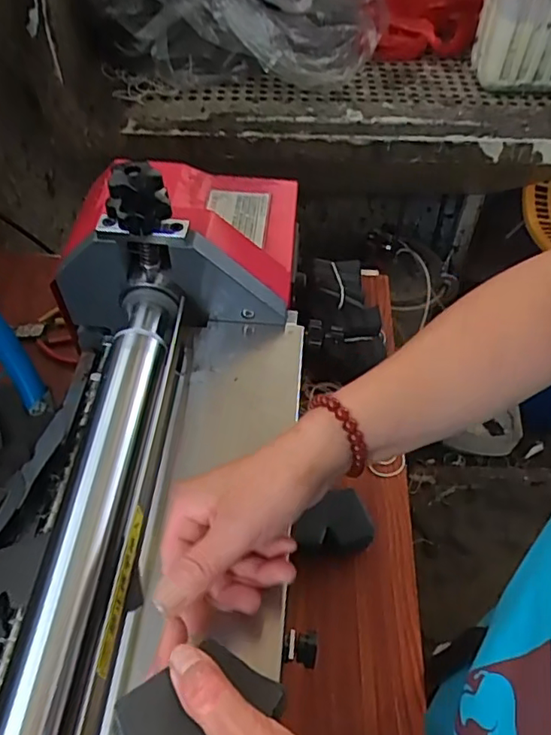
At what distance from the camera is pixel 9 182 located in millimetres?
1088

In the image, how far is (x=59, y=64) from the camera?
2.778 feet

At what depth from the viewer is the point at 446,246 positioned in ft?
4.871

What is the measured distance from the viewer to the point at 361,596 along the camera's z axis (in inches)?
22.09

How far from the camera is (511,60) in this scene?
2.958ft

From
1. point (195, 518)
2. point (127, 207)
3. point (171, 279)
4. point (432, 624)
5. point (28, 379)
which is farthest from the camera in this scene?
point (432, 624)

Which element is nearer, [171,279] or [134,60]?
[171,279]

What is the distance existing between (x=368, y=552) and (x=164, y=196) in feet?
1.278

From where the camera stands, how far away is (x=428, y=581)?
128.7 centimetres

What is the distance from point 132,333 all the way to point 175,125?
59.0 cm

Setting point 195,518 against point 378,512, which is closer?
point 195,518

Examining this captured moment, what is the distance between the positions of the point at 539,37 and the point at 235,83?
18.75 inches

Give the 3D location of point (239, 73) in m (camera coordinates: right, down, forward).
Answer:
(-0.059, -0.487, 0.984)

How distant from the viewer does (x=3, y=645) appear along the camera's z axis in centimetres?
38.8

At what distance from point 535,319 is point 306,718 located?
39.3 centimetres

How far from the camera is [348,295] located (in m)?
0.744

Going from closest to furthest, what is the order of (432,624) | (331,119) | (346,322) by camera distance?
(346,322)
(331,119)
(432,624)

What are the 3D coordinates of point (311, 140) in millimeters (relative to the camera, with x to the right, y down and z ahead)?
(57, -352, 913)

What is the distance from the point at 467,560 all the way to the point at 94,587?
1.138 m

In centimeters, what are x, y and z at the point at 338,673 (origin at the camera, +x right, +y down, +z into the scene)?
(5.8, 28.0, 51.7)

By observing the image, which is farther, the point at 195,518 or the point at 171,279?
the point at 171,279

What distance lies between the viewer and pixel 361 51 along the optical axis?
99.4cm

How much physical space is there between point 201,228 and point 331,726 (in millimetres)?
458
